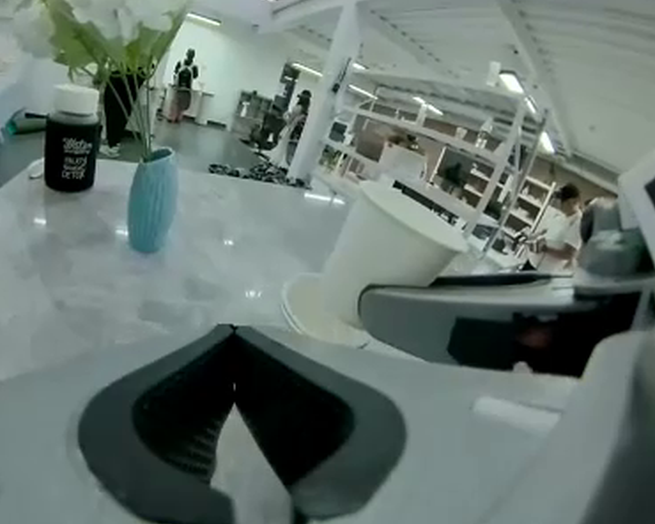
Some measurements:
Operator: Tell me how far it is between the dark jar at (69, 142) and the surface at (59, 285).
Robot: about 21.7 cm
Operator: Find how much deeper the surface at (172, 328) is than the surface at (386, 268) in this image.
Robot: about 6.8 cm
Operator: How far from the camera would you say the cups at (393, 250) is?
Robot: about 14.2 cm
